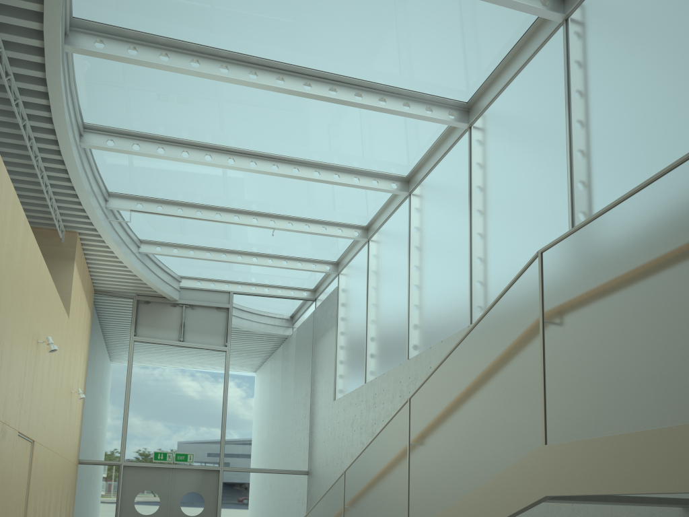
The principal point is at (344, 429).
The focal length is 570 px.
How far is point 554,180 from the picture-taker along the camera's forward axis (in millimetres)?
5361

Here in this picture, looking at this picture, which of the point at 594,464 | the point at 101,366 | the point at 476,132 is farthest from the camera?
the point at 101,366

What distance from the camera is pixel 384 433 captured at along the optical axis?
4730 millimetres

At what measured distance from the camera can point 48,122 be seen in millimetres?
6278

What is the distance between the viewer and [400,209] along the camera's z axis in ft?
29.2

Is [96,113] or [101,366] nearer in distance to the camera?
[96,113]

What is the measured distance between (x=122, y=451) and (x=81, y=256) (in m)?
3.89

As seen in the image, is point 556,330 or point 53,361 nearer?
point 556,330

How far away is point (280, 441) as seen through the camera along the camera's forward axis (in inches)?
500

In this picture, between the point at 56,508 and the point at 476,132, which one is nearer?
the point at 476,132

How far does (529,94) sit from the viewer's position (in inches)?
230

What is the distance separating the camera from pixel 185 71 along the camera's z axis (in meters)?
5.87

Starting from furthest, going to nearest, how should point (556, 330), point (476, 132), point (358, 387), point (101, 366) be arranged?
point (101, 366)
point (358, 387)
point (476, 132)
point (556, 330)

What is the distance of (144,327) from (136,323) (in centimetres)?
17

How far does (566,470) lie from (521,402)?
522mm

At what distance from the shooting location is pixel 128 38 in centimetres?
571

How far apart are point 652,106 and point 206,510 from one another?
33.5 ft

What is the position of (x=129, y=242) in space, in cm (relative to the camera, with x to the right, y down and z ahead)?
(-378, -330, 1005)

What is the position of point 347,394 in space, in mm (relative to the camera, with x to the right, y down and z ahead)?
(56, -657, 10573)

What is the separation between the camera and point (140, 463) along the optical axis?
11655 mm

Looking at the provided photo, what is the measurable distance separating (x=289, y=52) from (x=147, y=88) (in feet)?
5.69

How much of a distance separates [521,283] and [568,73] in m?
3.51

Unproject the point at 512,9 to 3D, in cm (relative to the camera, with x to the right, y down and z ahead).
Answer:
(154, -385, 523)
